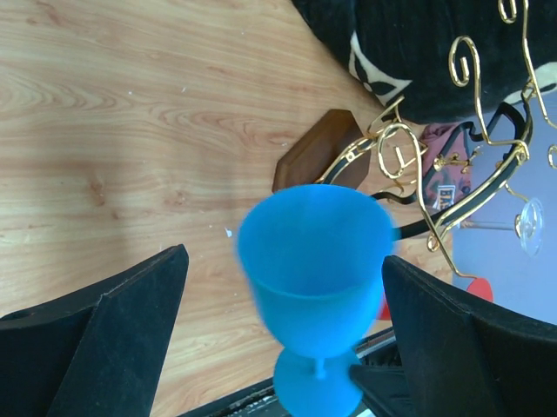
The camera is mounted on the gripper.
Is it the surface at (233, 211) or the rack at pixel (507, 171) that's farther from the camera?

surface at (233, 211)

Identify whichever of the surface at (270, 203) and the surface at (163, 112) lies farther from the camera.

surface at (163, 112)

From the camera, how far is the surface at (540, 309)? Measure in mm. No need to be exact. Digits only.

757

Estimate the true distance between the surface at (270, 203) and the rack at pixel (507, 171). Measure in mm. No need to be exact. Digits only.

261

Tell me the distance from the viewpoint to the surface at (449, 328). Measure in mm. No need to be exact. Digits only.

83

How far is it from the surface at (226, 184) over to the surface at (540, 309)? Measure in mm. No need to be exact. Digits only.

764

